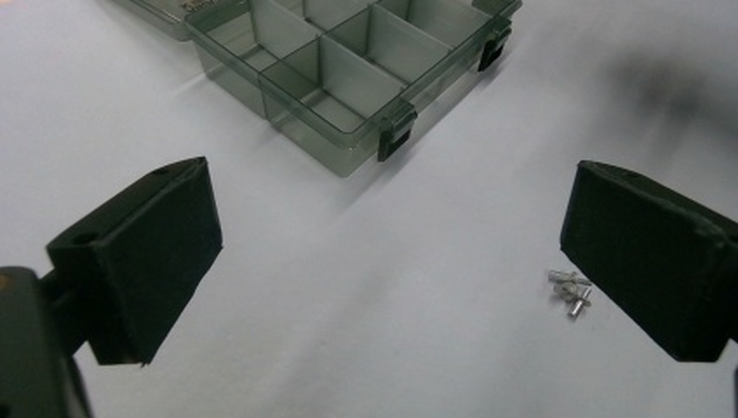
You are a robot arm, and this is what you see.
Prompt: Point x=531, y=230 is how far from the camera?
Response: 21.5 cm

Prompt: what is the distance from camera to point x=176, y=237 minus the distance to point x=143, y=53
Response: -17.9 cm

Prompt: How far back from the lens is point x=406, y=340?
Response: 17.5 cm

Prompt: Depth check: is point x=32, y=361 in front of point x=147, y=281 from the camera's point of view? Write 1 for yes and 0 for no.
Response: 1

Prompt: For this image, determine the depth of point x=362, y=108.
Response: 23.9 cm

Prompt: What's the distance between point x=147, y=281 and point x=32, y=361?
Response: 2.2 cm

